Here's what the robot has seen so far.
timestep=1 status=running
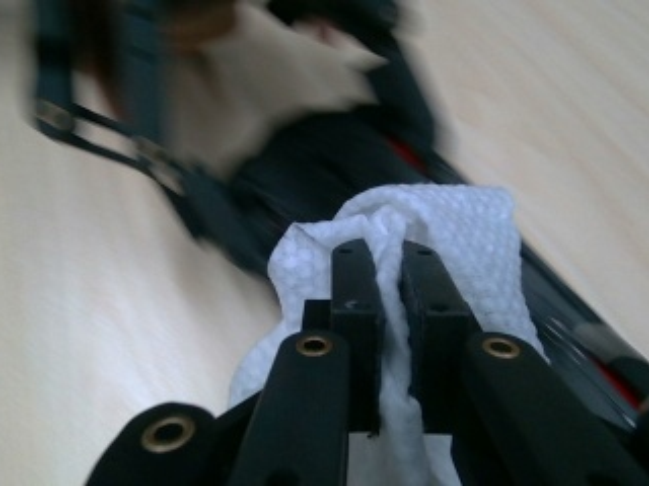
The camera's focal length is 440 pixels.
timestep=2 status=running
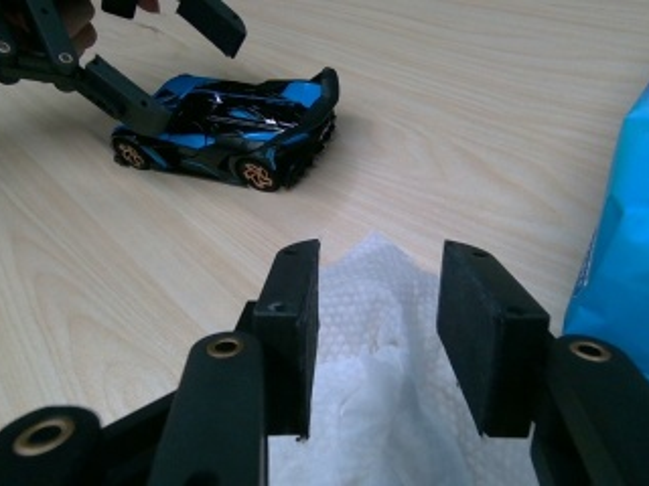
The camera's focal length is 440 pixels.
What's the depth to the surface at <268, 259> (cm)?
Approximately 20.1 cm.

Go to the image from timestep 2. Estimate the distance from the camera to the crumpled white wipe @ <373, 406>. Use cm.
Approximately 14.2 cm.

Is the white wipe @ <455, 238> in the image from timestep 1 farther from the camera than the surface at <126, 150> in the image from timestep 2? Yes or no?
No.

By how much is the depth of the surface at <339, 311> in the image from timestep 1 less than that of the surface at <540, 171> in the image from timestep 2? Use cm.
13.1 cm.

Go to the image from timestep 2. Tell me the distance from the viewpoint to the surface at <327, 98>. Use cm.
Approximately 22.0 cm.

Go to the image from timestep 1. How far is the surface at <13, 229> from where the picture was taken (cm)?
Approximately 16.1 cm.

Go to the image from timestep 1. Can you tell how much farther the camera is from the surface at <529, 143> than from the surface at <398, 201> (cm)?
Approximately 9.5 cm.

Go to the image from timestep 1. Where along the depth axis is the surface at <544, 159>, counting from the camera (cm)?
Approximately 18.6 cm.

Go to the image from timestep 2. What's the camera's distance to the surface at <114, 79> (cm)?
Approximately 20.7 cm.

